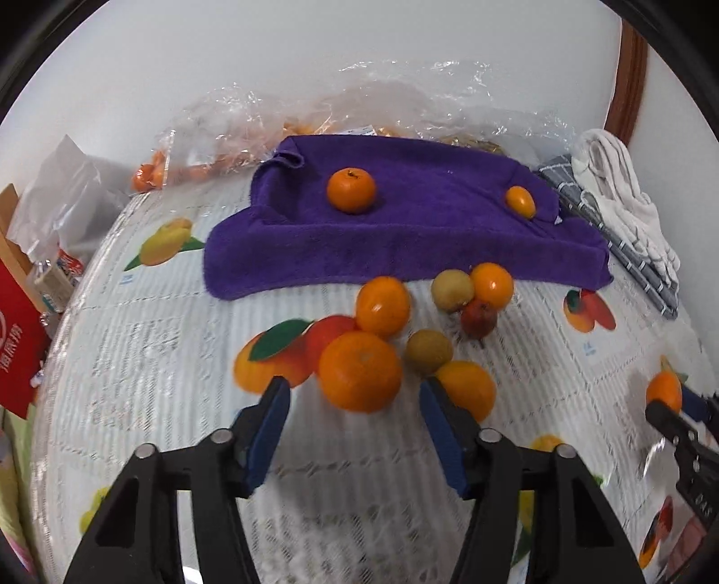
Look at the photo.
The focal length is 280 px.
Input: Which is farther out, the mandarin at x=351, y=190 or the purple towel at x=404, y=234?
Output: Between the purple towel at x=404, y=234 and the mandarin at x=351, y=190, the one that lies farther from the camera is the mandarin.
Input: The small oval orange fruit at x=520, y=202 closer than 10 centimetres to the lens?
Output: No
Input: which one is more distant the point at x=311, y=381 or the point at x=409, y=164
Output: Depth comparison of the point at x=311, y=381 and the point at x=409, y=164: the farther is the point at x=409, y=164.
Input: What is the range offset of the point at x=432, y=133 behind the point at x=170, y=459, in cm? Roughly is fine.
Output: The difference in camera distance, the point at x=432, y=133 minus the point at x=170, y=459, is 24 centimetres.
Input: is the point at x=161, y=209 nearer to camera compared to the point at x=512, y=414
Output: No
